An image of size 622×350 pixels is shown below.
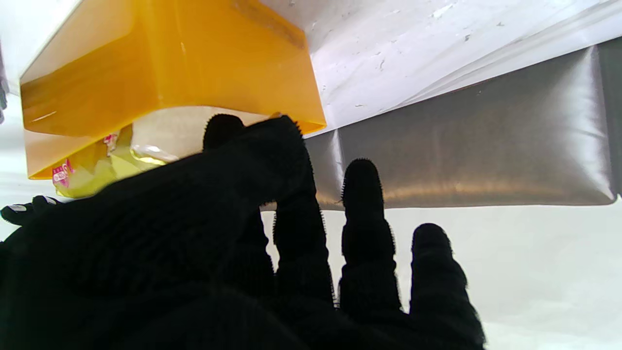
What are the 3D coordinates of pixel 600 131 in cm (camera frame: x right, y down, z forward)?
(35.6, -5.8, 31.5)

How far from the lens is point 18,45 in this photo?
0.126 m

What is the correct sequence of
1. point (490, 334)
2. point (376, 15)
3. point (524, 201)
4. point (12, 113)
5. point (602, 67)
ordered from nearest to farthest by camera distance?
point (376, 15) → point (12, 113) → point (602, 67) → point (524, 201) → point (490, 334)

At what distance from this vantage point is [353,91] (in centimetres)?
31.4

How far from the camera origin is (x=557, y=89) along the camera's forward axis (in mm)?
335

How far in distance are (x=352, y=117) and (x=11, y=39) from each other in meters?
0.423

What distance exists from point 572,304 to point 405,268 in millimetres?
229

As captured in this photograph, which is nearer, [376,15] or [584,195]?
[376,15]

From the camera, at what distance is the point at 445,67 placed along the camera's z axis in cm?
29.2

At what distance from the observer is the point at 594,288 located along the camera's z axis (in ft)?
1.091

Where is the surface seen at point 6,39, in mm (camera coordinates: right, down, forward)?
(-141, -65, 119)

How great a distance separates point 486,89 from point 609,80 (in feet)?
0.415

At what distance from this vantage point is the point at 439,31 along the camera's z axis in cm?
20.1

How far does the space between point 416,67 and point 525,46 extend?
11.4 centimetres

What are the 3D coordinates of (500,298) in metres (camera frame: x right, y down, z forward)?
(0.296, 0.183, 0.403)

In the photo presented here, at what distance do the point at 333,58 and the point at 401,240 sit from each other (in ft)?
1.291

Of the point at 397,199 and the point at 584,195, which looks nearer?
the point at 584,195

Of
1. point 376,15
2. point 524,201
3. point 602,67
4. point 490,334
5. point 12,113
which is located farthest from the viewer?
point 490,334

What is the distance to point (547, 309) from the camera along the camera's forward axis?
36.6cm

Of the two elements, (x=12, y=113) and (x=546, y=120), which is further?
(x=546, y=120)

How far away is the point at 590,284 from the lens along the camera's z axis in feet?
1.101

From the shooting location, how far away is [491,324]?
1.357 feet

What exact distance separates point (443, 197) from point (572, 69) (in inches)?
9.06
